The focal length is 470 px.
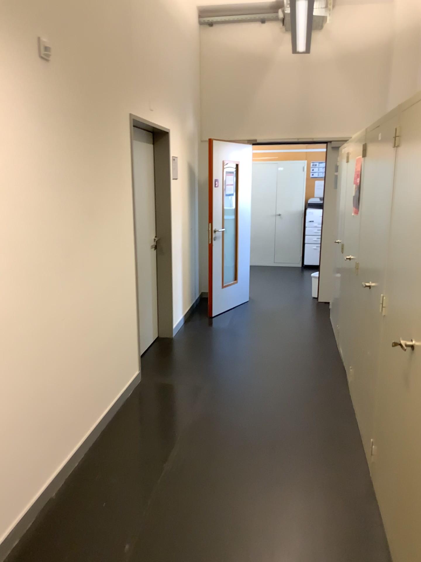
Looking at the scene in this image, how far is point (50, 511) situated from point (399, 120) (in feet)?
8.13

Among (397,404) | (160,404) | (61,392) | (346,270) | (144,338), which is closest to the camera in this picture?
(397,404)

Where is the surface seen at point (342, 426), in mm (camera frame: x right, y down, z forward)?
(854, 973, 3004)

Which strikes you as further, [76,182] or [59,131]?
[76,182]

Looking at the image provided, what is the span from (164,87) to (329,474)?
11.1 ft

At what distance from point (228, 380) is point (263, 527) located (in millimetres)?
1602

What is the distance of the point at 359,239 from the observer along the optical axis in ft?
8.96

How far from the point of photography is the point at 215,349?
4.39 m

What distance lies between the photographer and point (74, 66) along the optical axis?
8.03ft

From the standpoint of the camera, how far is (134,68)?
3.36 metres

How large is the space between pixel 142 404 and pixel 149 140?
7.75 ft

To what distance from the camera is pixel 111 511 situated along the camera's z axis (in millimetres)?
2236

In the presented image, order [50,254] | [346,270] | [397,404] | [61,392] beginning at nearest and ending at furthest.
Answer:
[397,404], [50,254], [61,392], [346,270]

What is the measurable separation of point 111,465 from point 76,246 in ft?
4.06

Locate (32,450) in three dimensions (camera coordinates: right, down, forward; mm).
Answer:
(-831, 823, 2191)

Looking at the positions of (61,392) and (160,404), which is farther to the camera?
(160,404)

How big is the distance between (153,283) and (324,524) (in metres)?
2.84

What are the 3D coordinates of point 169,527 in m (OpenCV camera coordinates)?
(-0.19, 1.16, 2.14)

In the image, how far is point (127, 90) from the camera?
3238 mm

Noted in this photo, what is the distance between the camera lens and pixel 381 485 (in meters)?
2.05

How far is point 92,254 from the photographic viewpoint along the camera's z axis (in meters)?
2.78

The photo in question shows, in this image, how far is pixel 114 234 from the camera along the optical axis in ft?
10.3
